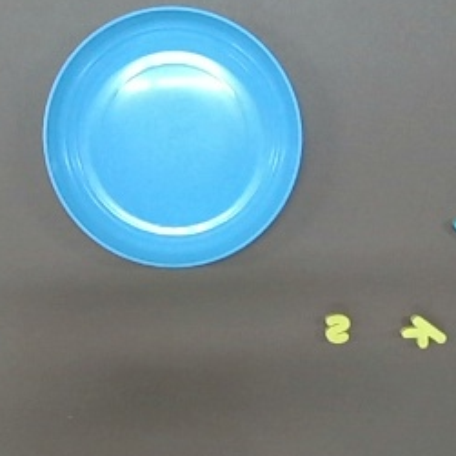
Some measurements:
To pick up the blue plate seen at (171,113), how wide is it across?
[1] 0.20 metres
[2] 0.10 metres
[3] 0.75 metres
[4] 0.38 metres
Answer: 1
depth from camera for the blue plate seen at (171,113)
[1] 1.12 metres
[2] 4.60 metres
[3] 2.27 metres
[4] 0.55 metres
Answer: 4
